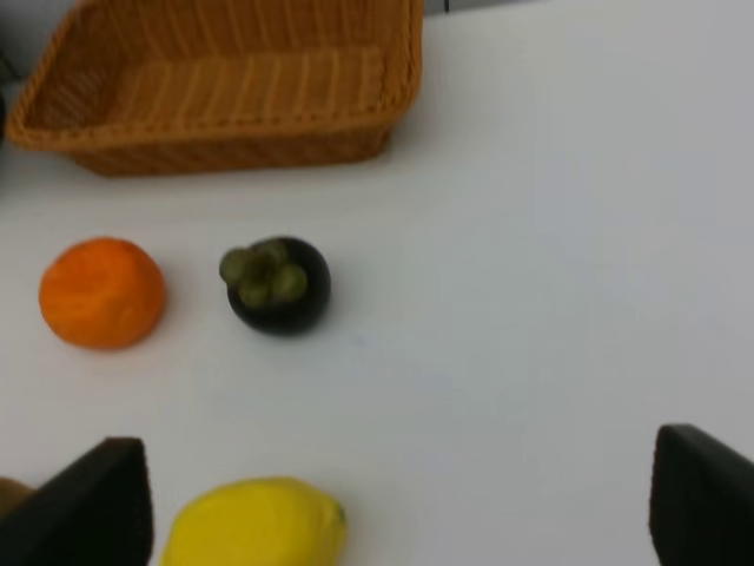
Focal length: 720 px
### Taking the gripper as zero, is the mangosteen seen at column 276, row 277's sideways error toward the camera's left or right?
Options: left | right
left

### After a quarter turn clockwise of the image, which of the lemon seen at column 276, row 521 or the mangosteen lies closer to the left edge?
Options: the mangosteen | the lemon
the lemon

### If a level laser beam moves upward across the image from its bottom, which of the mangosteen or the lemon does it cross first?
Options: the lemon | the mangosteen
the lemon

